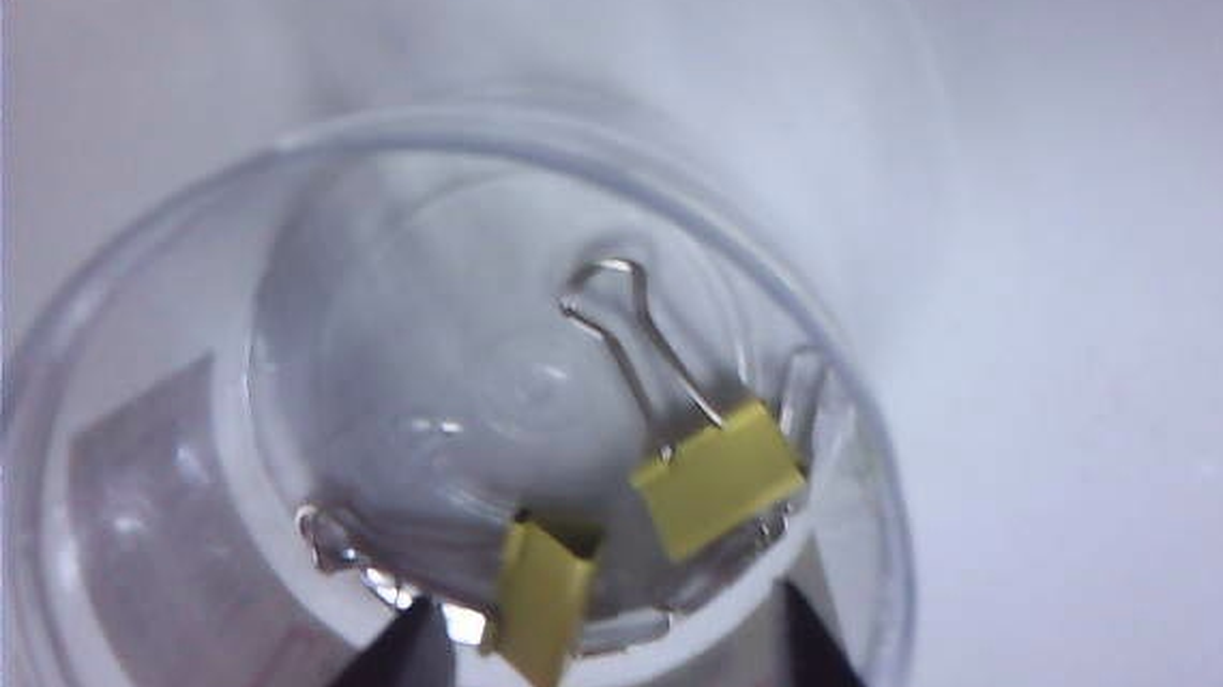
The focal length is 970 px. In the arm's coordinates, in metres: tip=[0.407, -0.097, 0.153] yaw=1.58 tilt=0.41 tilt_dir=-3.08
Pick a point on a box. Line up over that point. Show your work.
Box: at (196, 355)
Spot straight below the gripper: (659, 413)
Error right in the picture ~ -0.074 m
Error up in the picture ~ 0.010 m
Picture right, in the arm's axes = (cos(yaw), sin(yaw)) = (cos(1.58), sin(1.58)) = (-0.009, 1.000)
Picture up, in the arm's axes = (-sin(yaw), cos(yaw)) = (-1.000, -0.009)
Move = error right * picture right + error up * picture up = -0.074 * (-0.009, 1.000) + 0.010 * (-1.000, -0.009) = (-0.009, -0.074) m
New position = tip + move = (0.407, -0.097) + (-0.009, -0.074) = (0.398, -0.171) m
Distance to move = sqrt((-0.009)**2 + (-0.074)**2) = 0.075 m
Lined up before moving (within 0.02 m)? 0.075 >= 0.02, so no
